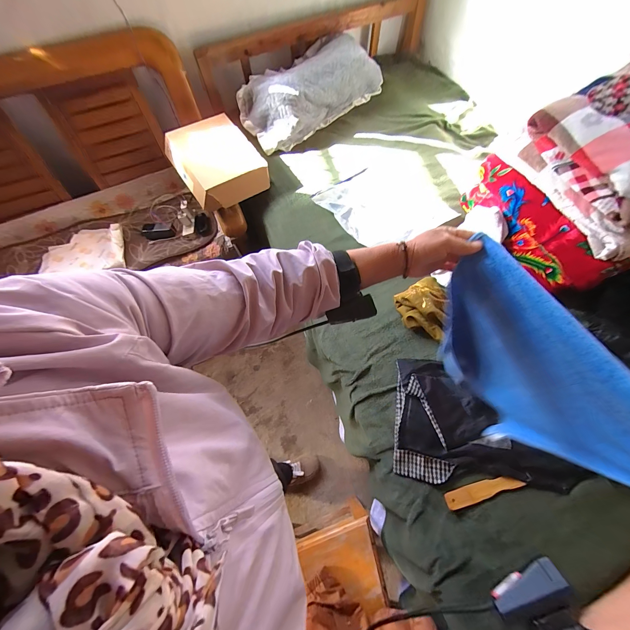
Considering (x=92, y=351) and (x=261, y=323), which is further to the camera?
(x=261, y=323)

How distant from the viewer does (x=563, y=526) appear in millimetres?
618

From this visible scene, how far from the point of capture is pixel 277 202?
1.059 metres

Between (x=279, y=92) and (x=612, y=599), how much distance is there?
1368 mm

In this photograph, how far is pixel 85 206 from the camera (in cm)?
120.9

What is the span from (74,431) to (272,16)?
57.98 inches

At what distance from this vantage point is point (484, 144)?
1.051 m

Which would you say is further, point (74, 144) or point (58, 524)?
point (74, 144)

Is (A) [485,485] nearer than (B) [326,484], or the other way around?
(A) [485,485]

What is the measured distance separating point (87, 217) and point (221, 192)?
72.4 cm

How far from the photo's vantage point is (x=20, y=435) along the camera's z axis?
0.352 feet

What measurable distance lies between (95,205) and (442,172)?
1.464m

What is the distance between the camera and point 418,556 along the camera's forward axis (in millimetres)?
666

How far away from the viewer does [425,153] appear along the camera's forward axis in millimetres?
1060

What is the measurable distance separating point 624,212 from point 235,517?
83.4 cm

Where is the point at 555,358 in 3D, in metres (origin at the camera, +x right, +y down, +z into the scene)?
(0.312, 0.057, 0.357)

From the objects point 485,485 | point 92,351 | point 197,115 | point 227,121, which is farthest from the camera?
point 197,115

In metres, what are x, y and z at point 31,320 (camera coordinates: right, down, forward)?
(-0.150, 0.003, 0.146)

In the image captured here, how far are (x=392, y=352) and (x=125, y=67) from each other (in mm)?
1487

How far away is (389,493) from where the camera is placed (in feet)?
2.372

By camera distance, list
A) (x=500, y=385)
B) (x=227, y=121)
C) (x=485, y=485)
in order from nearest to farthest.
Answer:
(x=500, y=385), (x=485, y=485), (x=227, y=121)

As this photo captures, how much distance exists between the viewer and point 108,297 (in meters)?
0.195

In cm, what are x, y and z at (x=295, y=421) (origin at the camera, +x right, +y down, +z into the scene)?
(-8.8, 47.8, 122.9)
